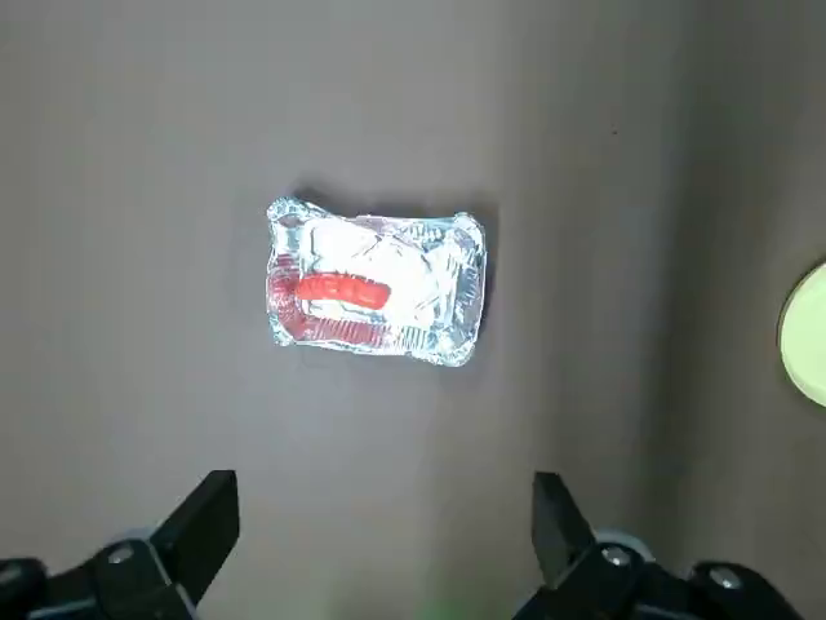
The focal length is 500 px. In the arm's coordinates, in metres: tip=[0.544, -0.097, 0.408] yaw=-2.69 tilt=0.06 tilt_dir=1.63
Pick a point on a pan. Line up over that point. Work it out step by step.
Pan: pixel (433, 289)
Where the gripper would land: (422, 296)
Error right in the picture ≈ 0.011 m
Error up in the picture ≈ 0.007 m
Picture right, in the arm's axes = (cos(yaw), sin(yaw)) = (cos(-2.69), sin(-2.69)) = (-0.900, -0.436)
Picture up, in the arm's axes = (-sin(yaw), cos(yaw)) = (0.436, -0.900)
Move = error right × picture right + error up × picture up = 0.011 × (-0.900, -0.436) + 0.007 × (0.436, -0.900) = (-0.007, -0.011) m
New position = tip + move = (0.544, -0.097) + (-0.007, -0.011) = (0.537, -0.108) m
Distance to move = √((-0.007)² + (-0.011)²) = 0.013 m
Already lined up (within 0.02 m)? 0.013 < 0.02, so yes
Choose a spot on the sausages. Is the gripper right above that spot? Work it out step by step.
Sausages: pixel (342, 289)
Where the gripper would land: (422, 296)
Error right in the picture ≈ -0.087 m
Error up in the picture ≈ 0.007 m
Picture right, in the arm's axes = (cos(yaw), sin(yaw)) = (cos(-2.69), sin(-2.69)) = (-0.900, -0.436)
Picture up, in the arm's axes = (-sin(yaw), cos(yaw)) = (0.436, -0.900)
Move = error right × picture right + error up × picture up = -0.087 × (-0.900, -0.436) + 0.007 × (0.436, -0.900) = (0.081, 0.032) m
New position = tip + move = (0.544, -0.097) + (0.081, 0.032) = (0.625, -0.065) m
Distance to move = √(0.081² + 0.032²) = 0.087 m
Lined up (within 0.02 m)? 0.087 ≥ 0.02, so no
